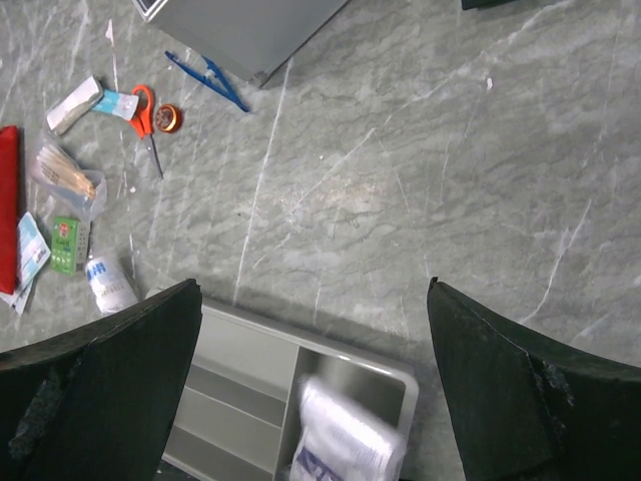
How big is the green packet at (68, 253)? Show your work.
True size ≈ 5.6 cm
Edges: (66, 272), (73, 219)
Size in the image = sqrt((73 - 66)^2 + (272 - 219)^2) = 53 px
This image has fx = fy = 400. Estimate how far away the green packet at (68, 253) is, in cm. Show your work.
Depth = focal length * true size / size in the image = 400 * 5.6 / 53 = 42.3 cm
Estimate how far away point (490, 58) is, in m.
0.264
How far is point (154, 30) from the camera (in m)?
0.371
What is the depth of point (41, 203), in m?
0.438
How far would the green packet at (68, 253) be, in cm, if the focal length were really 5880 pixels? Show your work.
Depth = focal length * true size / size in the image = 5880 * 5.6 / 53 = 621.3 cm
